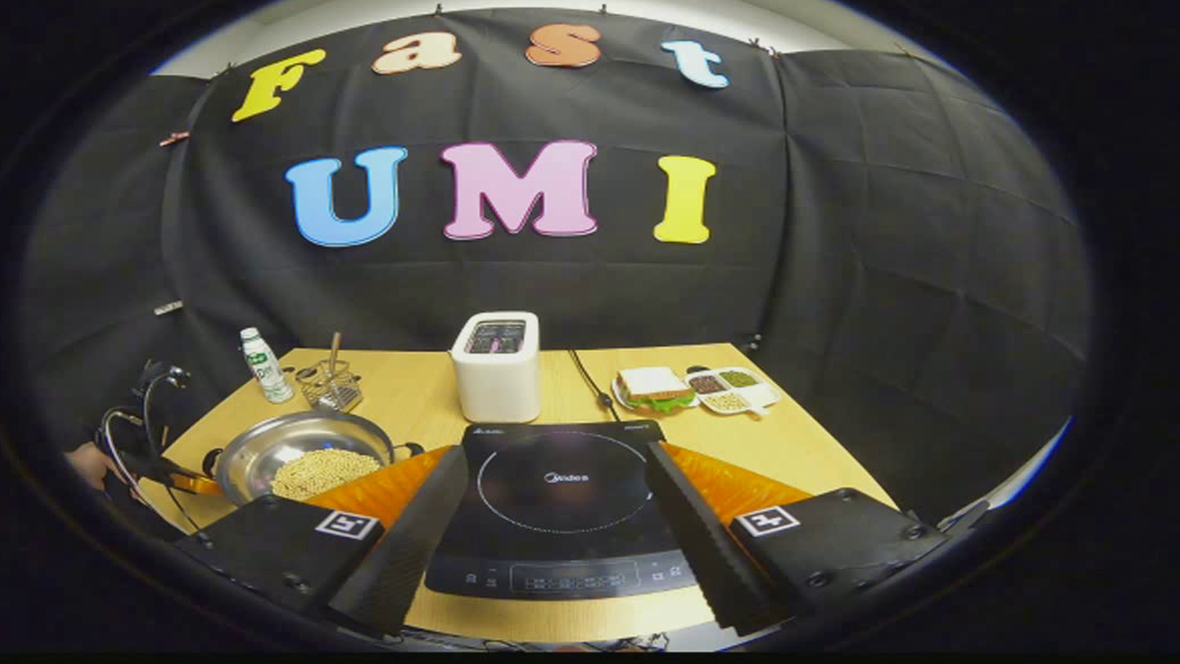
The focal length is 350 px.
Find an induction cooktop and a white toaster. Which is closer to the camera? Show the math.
Induction cooktop: at (560, 536), depth: about 26.0 cm
White toaster: at (494, 350), depth: about 48.8 cm
Compare the depths: 26.0 < 48.8
Answer: induction cooktop
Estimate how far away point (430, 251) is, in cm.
70.8
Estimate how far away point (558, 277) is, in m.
0.77
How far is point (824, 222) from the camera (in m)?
0.63
